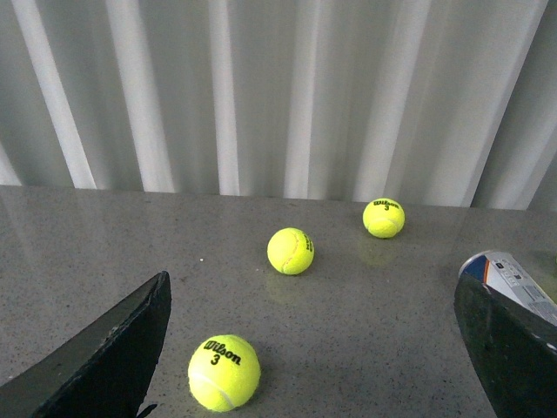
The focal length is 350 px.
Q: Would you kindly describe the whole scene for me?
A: Three yellow-green tennis balls rest on a dark grey speckled surface, with a pale grey pleated curtain or panel behind them. At the right edge, a white cylindrical object with a blue and orange band and printed text is partly hidden. Two dark gripper fingers reach in from the lower left and lower right.
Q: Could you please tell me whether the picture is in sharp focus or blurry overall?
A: Mostly sharp
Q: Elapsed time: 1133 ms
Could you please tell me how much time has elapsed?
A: 1133 ms
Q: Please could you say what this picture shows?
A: The picture shows tennis balls on a dark speckled surface in front of a pale grey pleated backdrop, with a partly hidden cylindrical object on the right and dark gripper fingers at the edges.
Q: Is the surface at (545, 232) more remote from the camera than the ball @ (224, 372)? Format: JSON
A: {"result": true}
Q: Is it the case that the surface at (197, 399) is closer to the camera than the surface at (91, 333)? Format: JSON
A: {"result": false}
